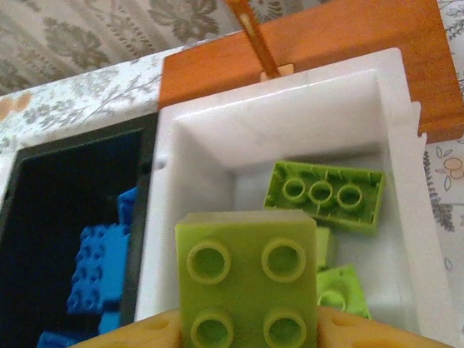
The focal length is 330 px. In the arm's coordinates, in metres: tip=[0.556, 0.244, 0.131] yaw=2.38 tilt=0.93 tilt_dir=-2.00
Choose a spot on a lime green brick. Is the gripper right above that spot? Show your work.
Lime green brick: pixel (247, 300)
Going straight down, the gripper lands at: (249, 323)
Offset right in the picture ≈ 0.009 m
Offset up in the picture ≈ 0.004 m
Picture right, in the arm's axes = (cos(yaw), sin(yaw)) = (cos(2.38), sin(2.38)) = (-0.724, 0.690)
Picture up, in the arm's axes = (-sin(yaw), cos(yaw)) = (-0.690, -0.724)
Move = offset right × picture right + offset up × picture up = 0.009 × (-0.724, 0.690) + 0.004 × (-0.690, -0.724) = (-0.009, 0.003) m
Target = tip + move = (0.556, 0.244) + (-0.009, 0.003) = (0.547, 0.247) m
Length of the move = √((-0.009)² + 0.003²) = 0.009 m
Lined up (within 0.02 m)? 0.009 < 0.02, so yes
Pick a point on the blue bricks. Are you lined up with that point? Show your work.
Blue bricks: pixel (102, 258)
Going straight down, the gripper lands at: (249, 323)
Offset right in the picture ≈ -0.146 m
Offset up in the picture ≈ 0.052 m
Picture right, in the arm's axes = (cos(yaw), sin(yaw)) = (cos(2.38), sin(2.38)) = (-0.724, 0.690)
Picture up, in the arm's axes = (-sin(yaw), cos(yaw)) = (-0.690, -0.724)
Move = offset right × picture right + offset up × picture up = -0.146 × (-0.724, 0.690) + 0.052 × (-0.690, -0.724) = (0.070, -0.138) m
Target = tip + move = (0.556, 0.244) + (0.070, -0.138) = (0.626, 0.106) m
Length of the move = √(0.070² + (-0.138)²) = 0.155 m
Lined up (within 0.02 m)? 0.155 ≥ 0.02, so no
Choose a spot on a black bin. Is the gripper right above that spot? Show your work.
Black bin: pixel (60, 175)
Going straight down, the gripper lands at: (249, 323)
Offset right in the picture ≈ -0.160 m
Offset up in the picture ≈ 0.104 m
Picture right, in the arm's axes = (cos(yaw), sin(yaw)) = (cos(2.38), sin(2.38)) = (-0.724, 0.690)
Picture up, in the arm's axes = (-sin(yaw), cos(yaw)) = (-0.690, -0.724)
Move = offset right × picture right + offset up × picture up = -0.160 × (-0.724, 0.690) + 0.104 × (-0.690, -0.724) = (0.044, -0.186) m
Target = tip + move = (0.556, 0.244) + (0.044, -0.186) = (0.600, 0.058) m
Length of the move = √(0.044² + (-0.186)²) = 0.191 m
Lined up (within 0.02 m)? 0.191 ≥ 0.02, so no
